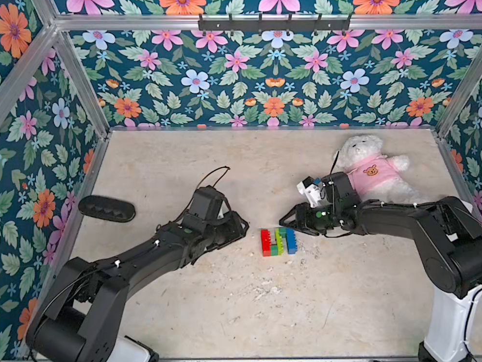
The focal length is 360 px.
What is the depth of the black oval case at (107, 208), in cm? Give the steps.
Real size ≈ 17.2 cm
Endpoints: (78, 203), (136, 213)
Size in pixels = √((136 − 78)² + (213 − 203)²) = 59 px
Distance = focal length × real size / size in pixels = 360 × 17.2 / 59 = 104.9 cm
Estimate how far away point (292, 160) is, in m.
1.144
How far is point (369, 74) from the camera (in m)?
1.100
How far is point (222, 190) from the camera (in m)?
1.060
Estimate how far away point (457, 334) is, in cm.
59.6
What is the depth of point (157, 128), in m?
1.258
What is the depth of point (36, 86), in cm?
90.9
